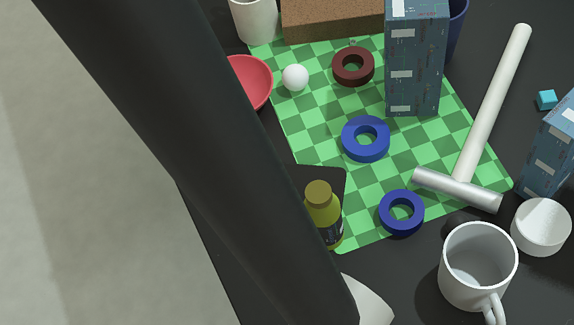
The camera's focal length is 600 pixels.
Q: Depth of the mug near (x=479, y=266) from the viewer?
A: 27.9 inches
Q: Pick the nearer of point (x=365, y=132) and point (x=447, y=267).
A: Point (x=447, y=267)
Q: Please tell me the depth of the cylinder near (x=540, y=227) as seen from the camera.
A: 27.1 inches
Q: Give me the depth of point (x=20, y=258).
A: 65.0 inches
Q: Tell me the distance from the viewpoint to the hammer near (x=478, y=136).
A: 30.4 inches
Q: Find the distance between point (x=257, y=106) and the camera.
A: 33.0 inches
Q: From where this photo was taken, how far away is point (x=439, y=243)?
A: 28.9 inches
